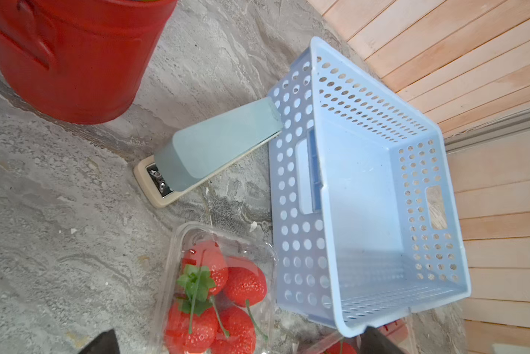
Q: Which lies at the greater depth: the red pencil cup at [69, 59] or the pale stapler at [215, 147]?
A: The pale stapler is further away.
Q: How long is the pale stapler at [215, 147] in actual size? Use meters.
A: It's about 0.141 meters long.
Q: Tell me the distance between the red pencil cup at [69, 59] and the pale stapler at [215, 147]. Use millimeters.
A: About 92 millimeters apart.
